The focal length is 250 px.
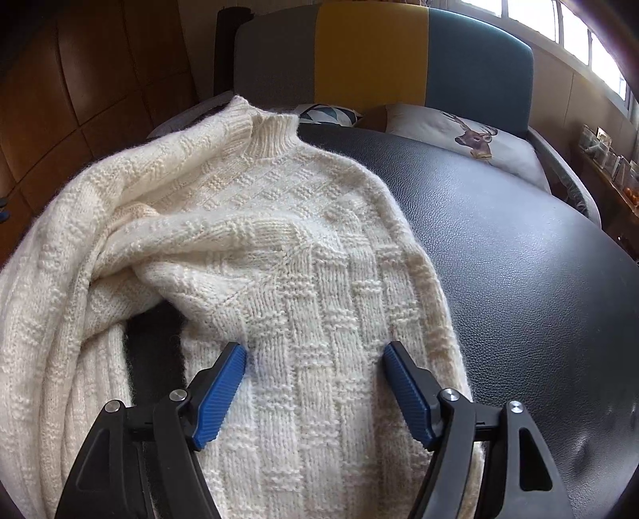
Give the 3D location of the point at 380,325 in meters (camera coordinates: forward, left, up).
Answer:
(0.116, -0.032, -0.023)

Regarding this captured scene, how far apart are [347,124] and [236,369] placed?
2.464ft

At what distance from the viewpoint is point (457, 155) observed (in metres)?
0.25

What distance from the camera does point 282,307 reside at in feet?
0.39

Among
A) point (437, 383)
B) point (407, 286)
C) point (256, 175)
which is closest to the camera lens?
point (437, 383)

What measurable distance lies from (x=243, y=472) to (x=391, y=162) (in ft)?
0.94

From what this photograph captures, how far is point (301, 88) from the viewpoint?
68.5 centimetres

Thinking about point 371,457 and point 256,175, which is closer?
point 371,457

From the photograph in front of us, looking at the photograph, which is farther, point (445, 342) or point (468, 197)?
point (468, 197)

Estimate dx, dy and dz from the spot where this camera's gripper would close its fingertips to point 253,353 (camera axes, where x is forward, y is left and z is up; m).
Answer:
(-0.021, 0.029, 0.001)

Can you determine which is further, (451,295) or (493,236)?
(493,236)

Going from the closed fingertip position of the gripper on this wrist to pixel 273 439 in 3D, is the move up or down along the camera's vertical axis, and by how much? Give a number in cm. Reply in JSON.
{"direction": "down", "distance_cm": 3.4}

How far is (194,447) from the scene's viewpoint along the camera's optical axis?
0.176 feet

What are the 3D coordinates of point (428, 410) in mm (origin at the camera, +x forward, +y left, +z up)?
(65, -37, -43)

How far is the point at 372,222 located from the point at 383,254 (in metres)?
0.03

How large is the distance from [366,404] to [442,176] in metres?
0.23

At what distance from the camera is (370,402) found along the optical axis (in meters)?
0.10

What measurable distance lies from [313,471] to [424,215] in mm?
191

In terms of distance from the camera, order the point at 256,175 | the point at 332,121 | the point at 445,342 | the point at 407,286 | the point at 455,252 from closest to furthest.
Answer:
1. the point at 445,342
2. the point at 407,286
3. the point at 455,252
4. the point at 256,175
5. the point at 332,121

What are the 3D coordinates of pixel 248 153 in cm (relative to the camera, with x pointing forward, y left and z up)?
(20.3, 6.2, 11.6)

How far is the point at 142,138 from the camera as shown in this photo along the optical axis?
909 millimetres

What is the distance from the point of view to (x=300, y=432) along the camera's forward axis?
91 millimetres

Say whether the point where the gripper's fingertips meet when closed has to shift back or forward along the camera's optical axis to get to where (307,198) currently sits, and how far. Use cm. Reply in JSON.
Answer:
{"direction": "forward", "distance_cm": 4.0}

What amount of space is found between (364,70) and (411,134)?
0.33 metres

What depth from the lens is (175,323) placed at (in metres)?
0.13

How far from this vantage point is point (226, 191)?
179 millimetres

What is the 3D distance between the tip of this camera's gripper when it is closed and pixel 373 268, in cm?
5.2
